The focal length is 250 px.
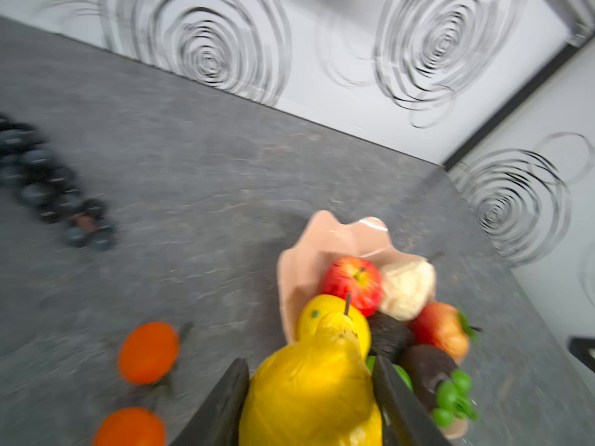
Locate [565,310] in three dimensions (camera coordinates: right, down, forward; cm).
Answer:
(62.7, 19.0, 53.9)

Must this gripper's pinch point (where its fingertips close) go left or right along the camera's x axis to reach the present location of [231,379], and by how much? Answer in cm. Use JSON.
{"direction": "left", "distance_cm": 2.6}

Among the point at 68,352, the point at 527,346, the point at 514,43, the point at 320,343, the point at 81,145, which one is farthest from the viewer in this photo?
the point at 514,43

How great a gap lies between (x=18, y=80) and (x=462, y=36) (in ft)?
2.520

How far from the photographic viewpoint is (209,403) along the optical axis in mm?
70

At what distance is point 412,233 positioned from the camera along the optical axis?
500mm

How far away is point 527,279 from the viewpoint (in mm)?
610

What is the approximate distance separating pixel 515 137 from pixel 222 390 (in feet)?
3.009

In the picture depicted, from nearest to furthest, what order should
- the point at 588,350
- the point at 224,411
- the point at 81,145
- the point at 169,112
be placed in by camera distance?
the point at 224,411 < the point at 588,350 < the point at 81,145 < the point at 169,112

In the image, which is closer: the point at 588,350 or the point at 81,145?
the point at 588,350

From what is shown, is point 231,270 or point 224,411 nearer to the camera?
point 224,411

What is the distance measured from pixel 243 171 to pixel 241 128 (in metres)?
0.106

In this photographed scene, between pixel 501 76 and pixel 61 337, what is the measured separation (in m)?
0.940

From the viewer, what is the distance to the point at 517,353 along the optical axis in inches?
16.83

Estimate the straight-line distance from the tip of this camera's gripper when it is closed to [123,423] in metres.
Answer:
0.159

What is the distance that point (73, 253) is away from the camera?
24.7cm

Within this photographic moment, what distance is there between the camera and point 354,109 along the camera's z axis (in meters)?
0.628

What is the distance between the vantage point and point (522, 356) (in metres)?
0.428

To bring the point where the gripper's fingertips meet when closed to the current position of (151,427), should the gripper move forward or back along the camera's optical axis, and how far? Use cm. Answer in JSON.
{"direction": "forward", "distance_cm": 8.5}

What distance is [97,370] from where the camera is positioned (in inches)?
8.16

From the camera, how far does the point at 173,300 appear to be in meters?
0.258

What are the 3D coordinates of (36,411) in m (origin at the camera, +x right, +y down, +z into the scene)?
(-0.182, 0.124, 0.184)

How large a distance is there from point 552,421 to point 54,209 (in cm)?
70.8

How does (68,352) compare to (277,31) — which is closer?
(68,352)

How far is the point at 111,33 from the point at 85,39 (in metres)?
0.041

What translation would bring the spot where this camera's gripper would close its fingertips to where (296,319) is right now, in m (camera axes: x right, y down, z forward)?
(-0.006, 0.039, 0.157)

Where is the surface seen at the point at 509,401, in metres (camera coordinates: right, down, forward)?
(0.326, 0.257, 0.358)
